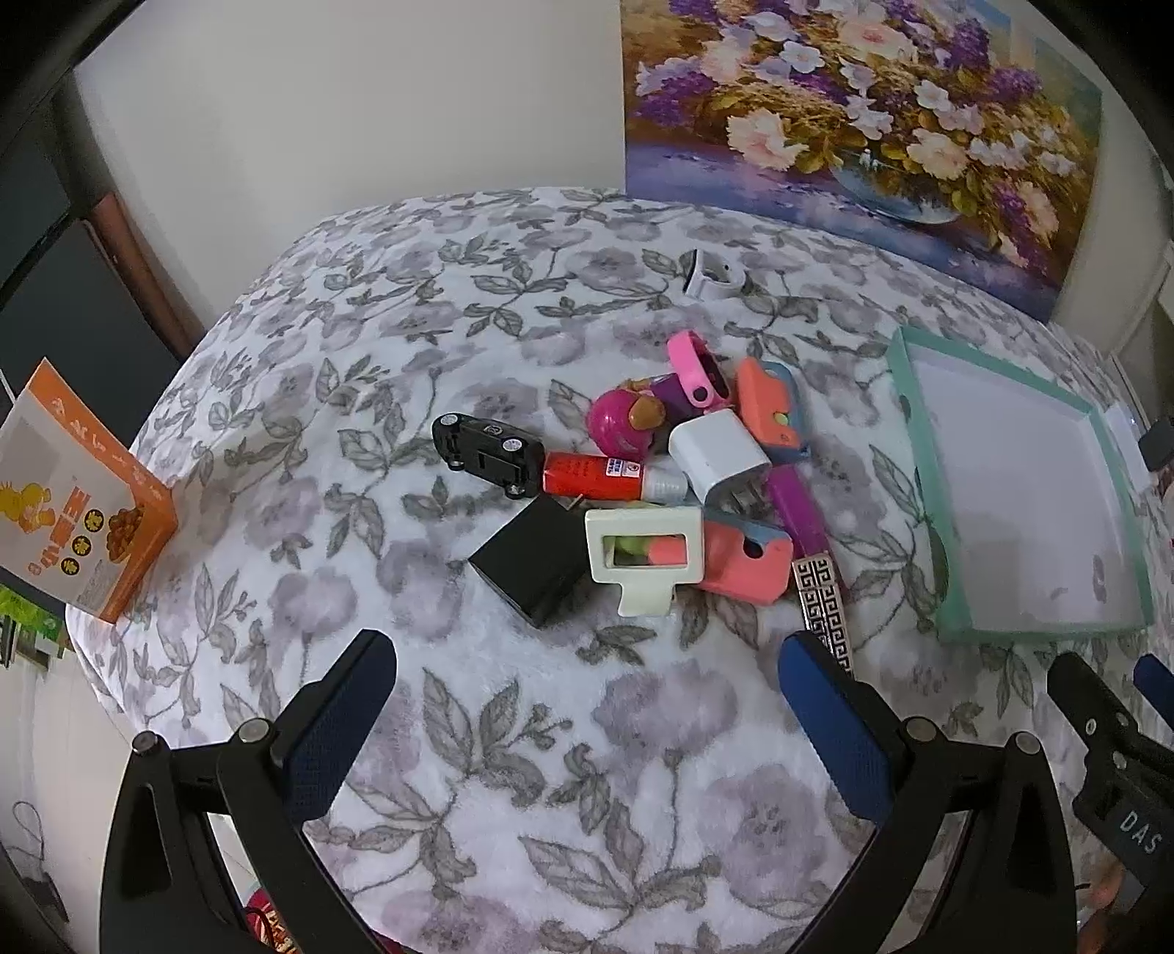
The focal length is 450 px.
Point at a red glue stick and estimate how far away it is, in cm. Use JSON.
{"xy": [569, 475], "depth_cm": 23.4}
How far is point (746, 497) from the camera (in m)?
0.24
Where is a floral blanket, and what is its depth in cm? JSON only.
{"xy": [601, 783], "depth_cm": 17.8}
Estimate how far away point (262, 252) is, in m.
0.64
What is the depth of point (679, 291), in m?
0.33
